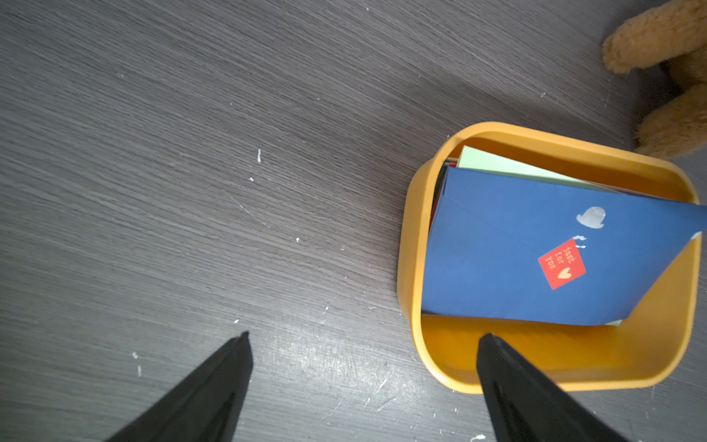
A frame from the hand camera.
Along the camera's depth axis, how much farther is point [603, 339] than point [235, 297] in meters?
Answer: 0.031
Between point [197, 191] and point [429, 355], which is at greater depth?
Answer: point [197, 191]
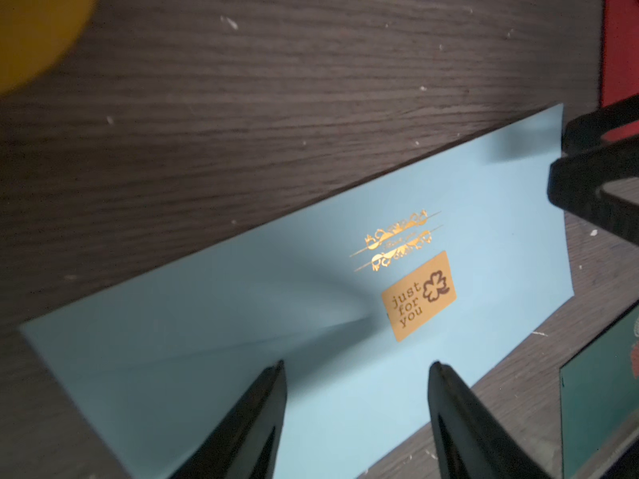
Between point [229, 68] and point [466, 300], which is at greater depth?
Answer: point [466, 300]
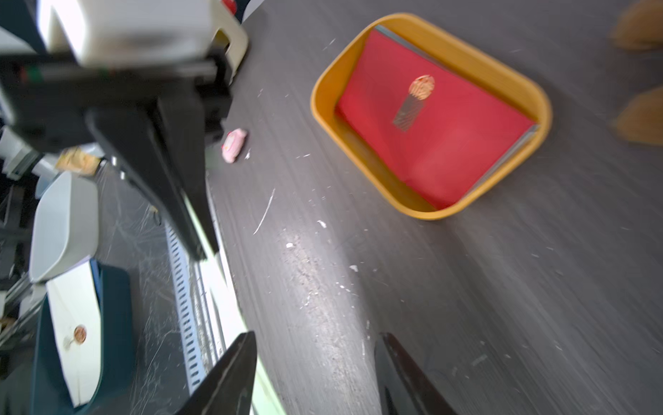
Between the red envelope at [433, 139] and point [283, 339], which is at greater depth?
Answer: point [283, 339]
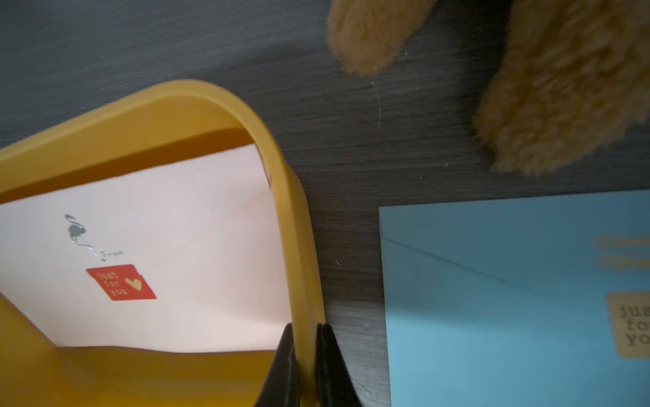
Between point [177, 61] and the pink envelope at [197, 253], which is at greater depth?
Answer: point [177, 61]
